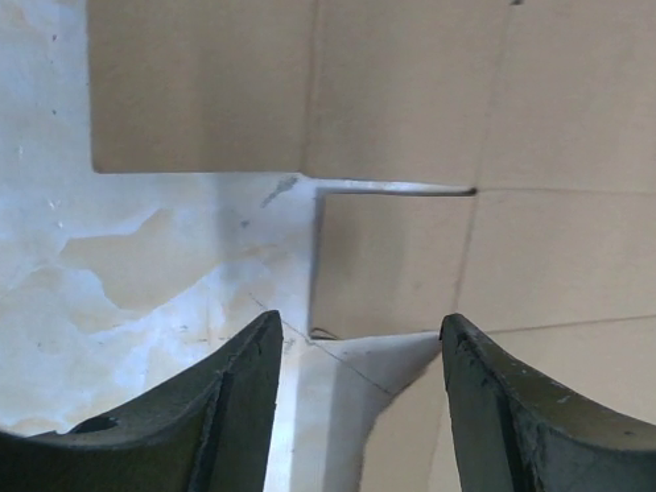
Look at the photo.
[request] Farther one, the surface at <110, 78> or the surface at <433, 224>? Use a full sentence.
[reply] Of the two, the surface at <110, 78> and the surface at <433, 224>, the farther is the surface at <433, 224>.
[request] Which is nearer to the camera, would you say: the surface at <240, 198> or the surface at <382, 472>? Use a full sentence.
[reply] Of the surface at <382, 472> and the surface at <240, 198>, the one nearer the lens is the surface at <240, 198>.
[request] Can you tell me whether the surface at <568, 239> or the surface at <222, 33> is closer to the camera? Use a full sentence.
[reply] Comparing the surface at <568, 239> with the surface at <222, 33>, the nearer to the camera is the surface at <222, 33>.
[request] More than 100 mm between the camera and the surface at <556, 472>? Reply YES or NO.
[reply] NO
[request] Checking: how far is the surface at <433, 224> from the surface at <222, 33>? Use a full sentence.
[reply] The straight-line distance between the surface at <433, 224> and the surface at <222, 33> is 93 mm.
